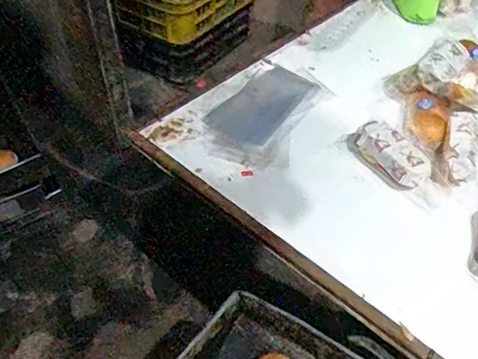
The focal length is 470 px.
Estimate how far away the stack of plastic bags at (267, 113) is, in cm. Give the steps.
Edge pixels: (300, 75), (225, 152)
Physical span ≈ 21.7 cm
Apparent span = √((300 - 225)² + (152 - 75)²) = 107 px
Depth = focal length · physical span / apparent span = 470 · 21.7 / 107 = 95.3 cm
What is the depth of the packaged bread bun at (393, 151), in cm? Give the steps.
Edge pixels: (358, 127), (422, 181)
Physical span ≈ 14.9 cm
Apparent span = √((422 - 358)² + (181 - 127)²) = 84 px
Depth = focal length · physical span / apparent span = 470 · 14.9 / 84 = 83.4 cm
